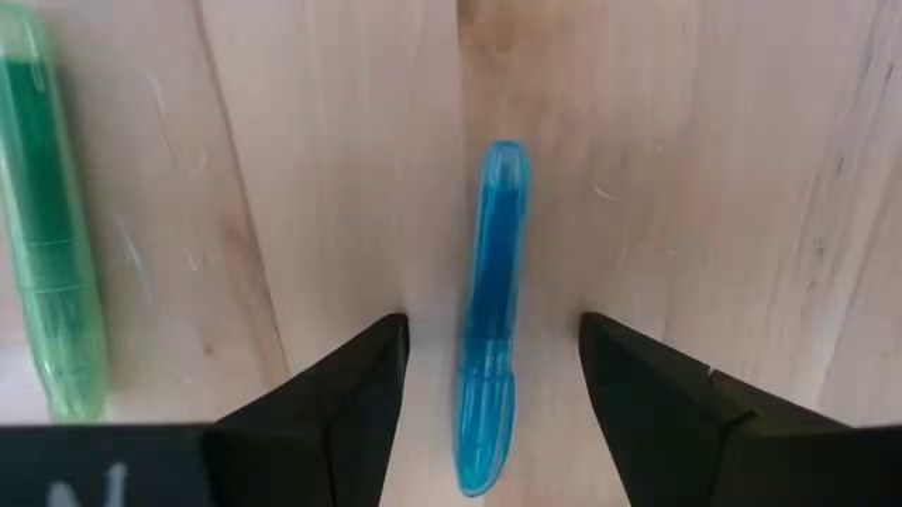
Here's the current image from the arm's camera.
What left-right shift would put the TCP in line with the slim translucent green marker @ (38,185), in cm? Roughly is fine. left: 9 cm
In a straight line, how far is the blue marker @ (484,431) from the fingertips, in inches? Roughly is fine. 1 in
